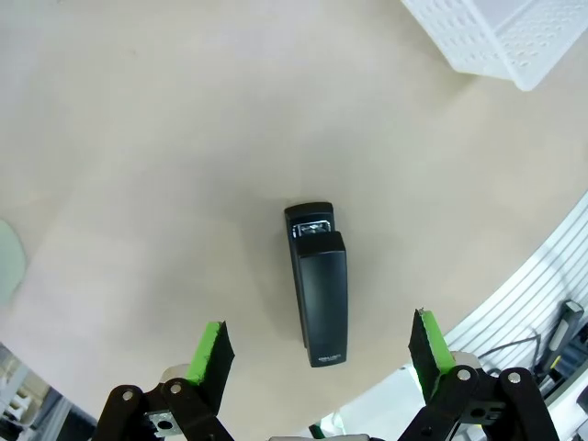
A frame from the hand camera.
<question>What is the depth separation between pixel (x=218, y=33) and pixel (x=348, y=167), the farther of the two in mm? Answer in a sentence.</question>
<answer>In this image, pixel (x=348, y=167) is behind pixel (x=218, y=33) by roughly 43 millimetres.</answer>
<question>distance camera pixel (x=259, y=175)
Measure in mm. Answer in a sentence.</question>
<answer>Relative to the camera, pixel (x=259, y=175) sits at a depth of 213 millimetres.</answer>
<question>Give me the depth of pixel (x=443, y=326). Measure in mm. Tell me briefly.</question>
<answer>The camera sees pixel (x=443, y=326) at a depth of 283 millimetres.</answer>
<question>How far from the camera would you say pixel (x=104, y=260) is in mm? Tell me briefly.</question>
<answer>Pixel (x=104, y=260) lies at roughly 222 millimetres from the camera.</answer>
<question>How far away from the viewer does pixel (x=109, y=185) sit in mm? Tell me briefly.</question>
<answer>Pixel (x=109, y=185) lies at roughly 202 millimetres from the camera.</answer>
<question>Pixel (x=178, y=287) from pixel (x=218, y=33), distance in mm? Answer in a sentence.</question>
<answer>The real-world distance between pixel (x=178, y=287) and pixel (x=218, y=33) is approximately 180 millimetres.</answer>
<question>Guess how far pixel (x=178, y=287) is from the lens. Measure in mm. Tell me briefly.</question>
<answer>The depth at pixel (x=178, y=287) is 237 millimetres.</answer>
